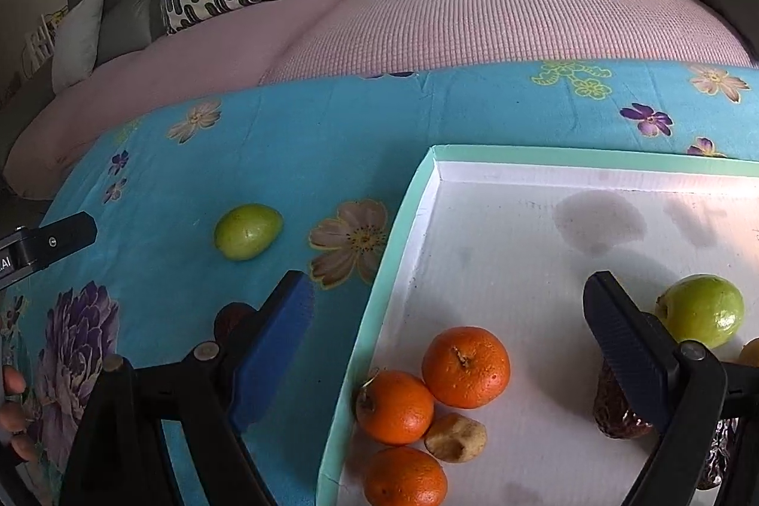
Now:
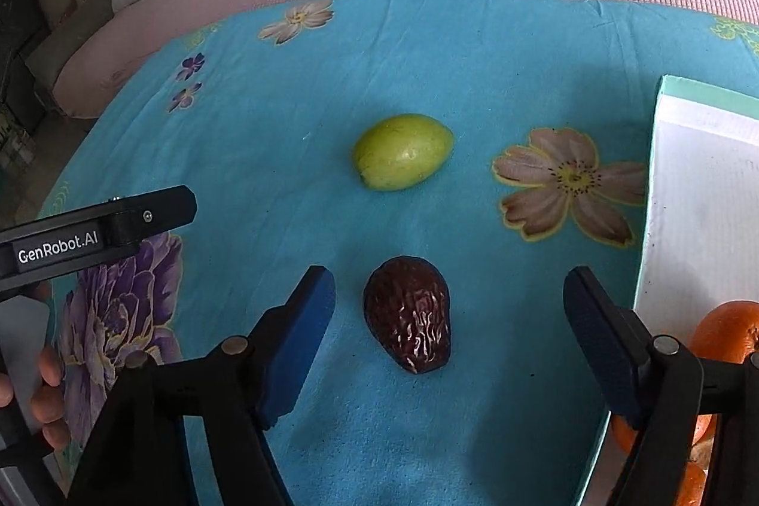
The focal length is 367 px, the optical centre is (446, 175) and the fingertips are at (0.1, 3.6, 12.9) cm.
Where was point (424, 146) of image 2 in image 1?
[255, 227]
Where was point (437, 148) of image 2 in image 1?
[265, 227]
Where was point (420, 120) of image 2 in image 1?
[252, 208]
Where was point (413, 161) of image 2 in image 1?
[249, 239]
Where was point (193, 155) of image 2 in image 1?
[122, 240]
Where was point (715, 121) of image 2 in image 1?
[494, 173]
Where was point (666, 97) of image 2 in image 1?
[440, 162]
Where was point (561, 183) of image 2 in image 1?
[354, 244]
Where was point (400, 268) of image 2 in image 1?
[229, 309]
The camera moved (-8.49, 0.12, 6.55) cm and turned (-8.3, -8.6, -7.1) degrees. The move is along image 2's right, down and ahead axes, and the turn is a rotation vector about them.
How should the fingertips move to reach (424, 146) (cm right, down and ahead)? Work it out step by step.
Same point in image 1: (255, 227)
Lens distortion: too large to triangulate
Depth by eye ≈ 17.6 cm
Right of the camera = (x − centre x) × depth ÷ focal length = (424 − 446) × 17.6 ÷ 367 = -1.1 cm
Down from the camera = (y − centre y) × depth ÷ focal length = (146 − 175) × 17.6 ÷ 367 = -1.4 cm
From the fingertips = (right, down, depth) − fingertips = (-1.1, -1.4, 17.6) − (0.1, 3.6, 12.9) = (-1.2, -5.0, 4.7) cm
Between the fingers? no
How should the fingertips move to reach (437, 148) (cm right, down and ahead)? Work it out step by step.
Same point in image 1: (265, 227)
Lens distortion: too large to triangulate
Depth by eye ≈ 18.1 cm
Right of the camera = (x − centre x) × depth ÷ focal length = (437 − 446) × 18.1 ÷ 367 = -0.4 cm
Down from the camera = (y − centre y) × depth ÷ focal length = (148 − 175) × 18.1 ÷ 367 = -1.3 cm
From the fingertips = (right, down, depth) − fingertips = (-0.4, -1.3, 18.1) − (0.1, 3.6, 12.9) = (-0.5, -4.9, 5.2) cm
Between the fingers? no
